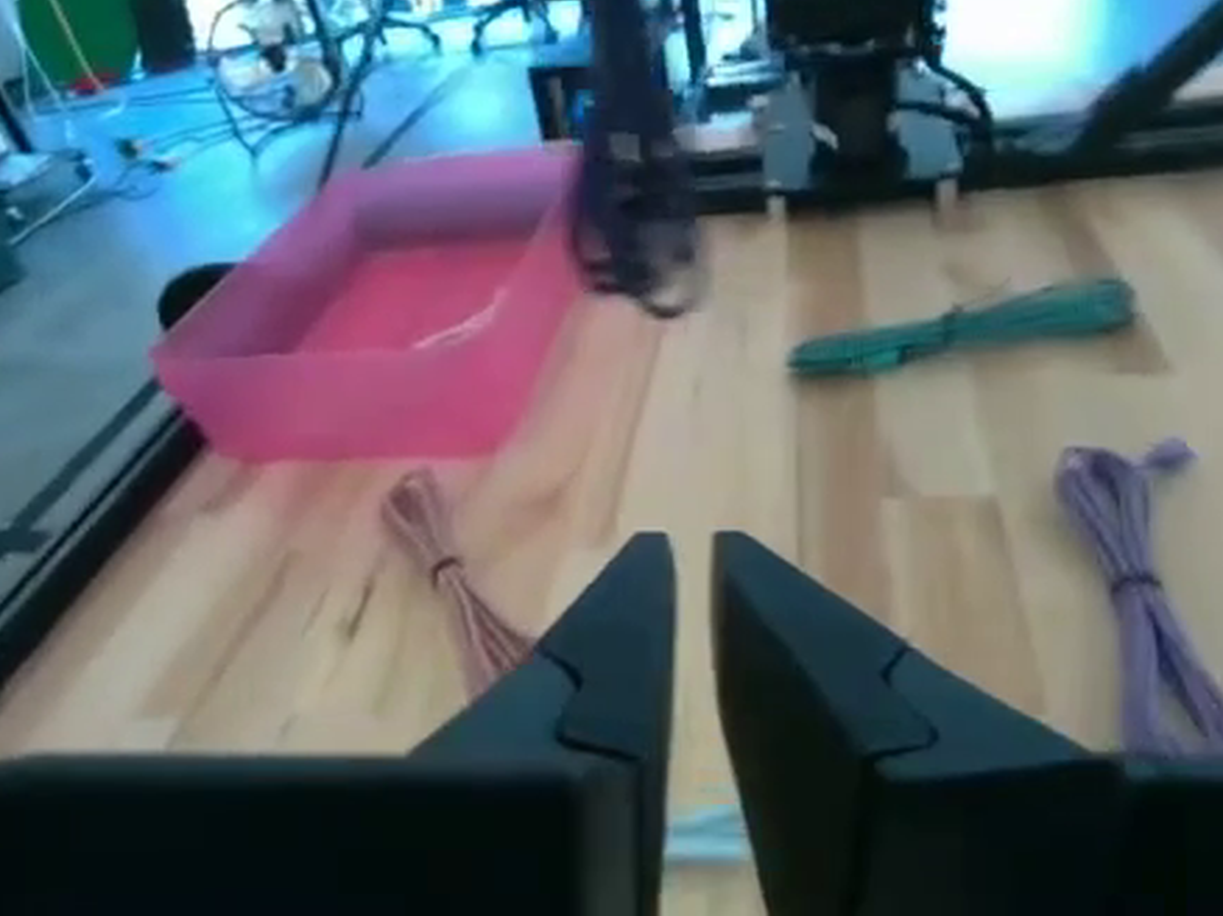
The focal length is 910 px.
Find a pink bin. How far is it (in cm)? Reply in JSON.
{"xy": [367, 311], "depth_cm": 60.8}
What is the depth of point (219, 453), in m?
0.498
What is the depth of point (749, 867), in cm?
26.1
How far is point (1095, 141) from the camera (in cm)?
55.6
